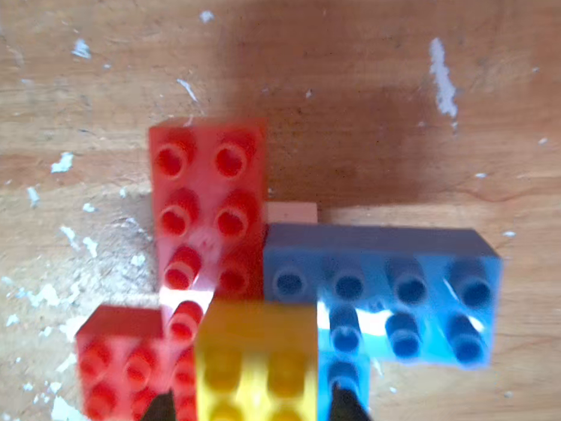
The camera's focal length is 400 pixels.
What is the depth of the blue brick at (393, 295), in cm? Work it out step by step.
Actual size ≈ 6.2 cm
Opposite edges: (264, 291), (496, 299)
Size in the image = √((496 − 264)² + (299 − 291)²) = 232 px
Distance = focal length × actual size / size in the image = 400 × 6.2 / 232 = 10.7 cm
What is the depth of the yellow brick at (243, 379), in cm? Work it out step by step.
Actual size ≈ 2.9 cm
Opposite edges: (196, 379), (317, 381)
Size in the image = √((317 − 196)² + (381 − 379)²) = 121 px
Distance = focal length × actual size / size in the image = 400 × 2.9 / 121 = 9.6 cm
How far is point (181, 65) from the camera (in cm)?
16.5
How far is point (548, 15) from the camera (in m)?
0.153
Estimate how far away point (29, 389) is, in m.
0.209
